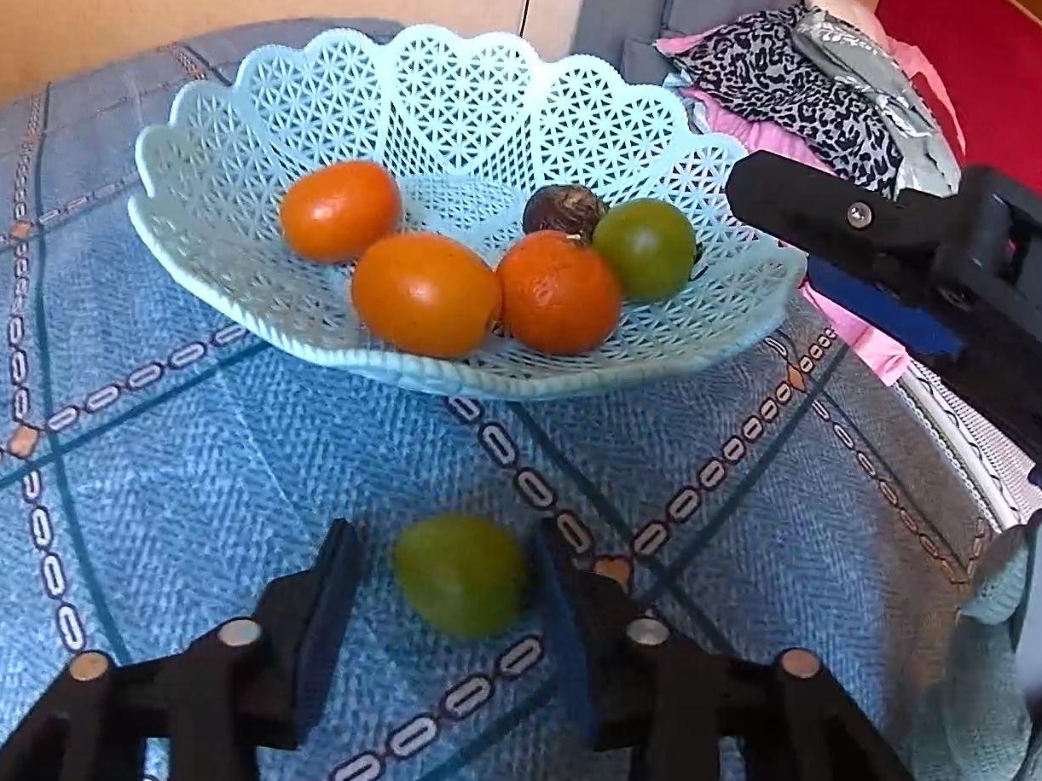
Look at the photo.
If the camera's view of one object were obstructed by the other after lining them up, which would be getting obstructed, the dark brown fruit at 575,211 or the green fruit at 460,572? The dark brown fruit.
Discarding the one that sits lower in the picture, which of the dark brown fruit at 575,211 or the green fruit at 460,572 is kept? The dark brown fruit.
